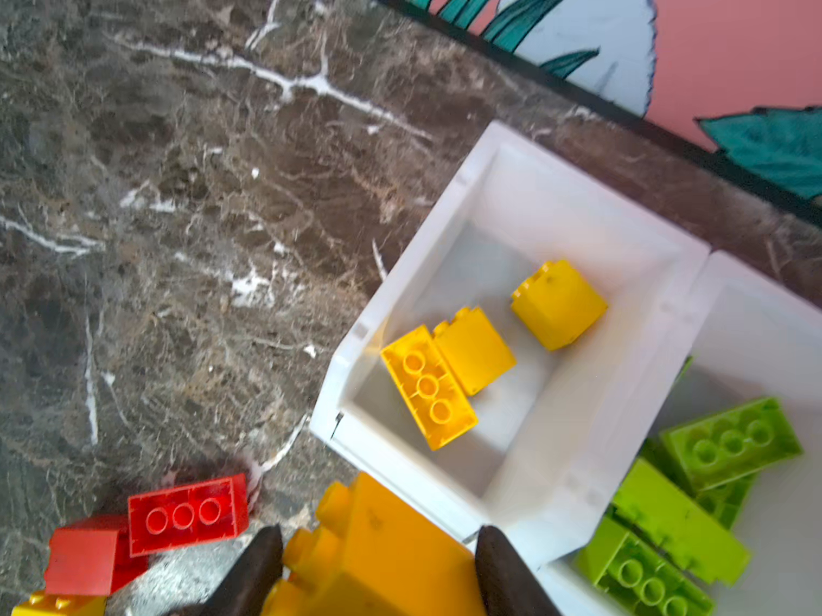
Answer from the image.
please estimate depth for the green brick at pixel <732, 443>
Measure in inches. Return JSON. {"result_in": 8.0}
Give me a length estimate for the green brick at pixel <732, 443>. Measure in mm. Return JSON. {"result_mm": 66}
